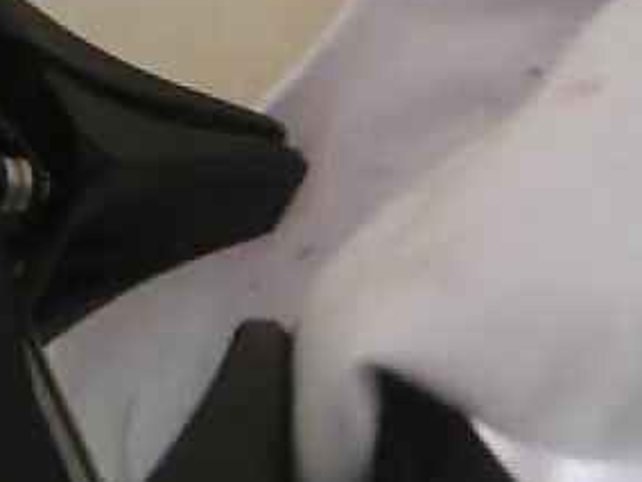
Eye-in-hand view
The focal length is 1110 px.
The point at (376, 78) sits 25.7 cm from the camera.
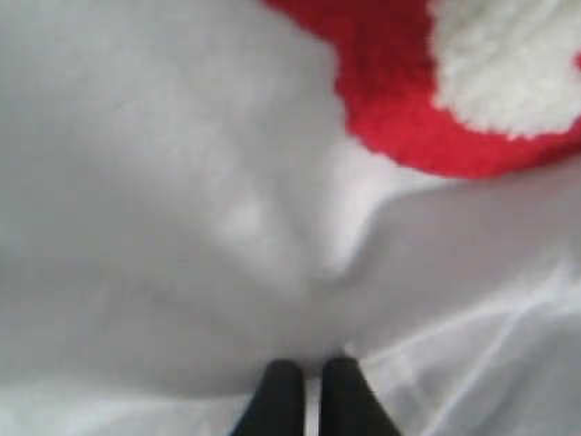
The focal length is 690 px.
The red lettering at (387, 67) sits 8.7 cm from the camera.
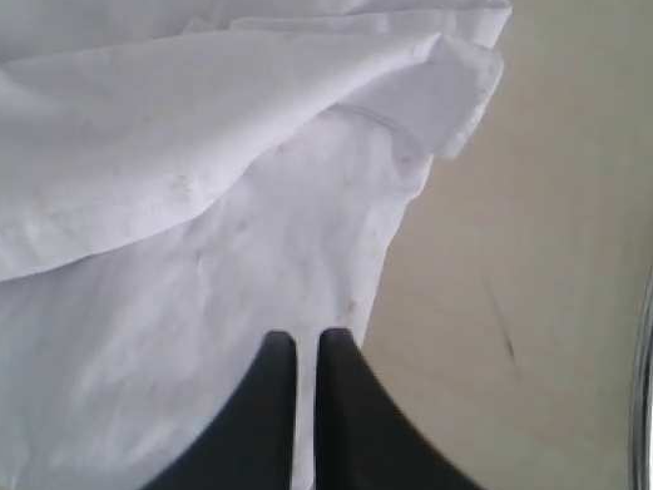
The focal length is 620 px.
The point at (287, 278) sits 27.0 cm from the camera.
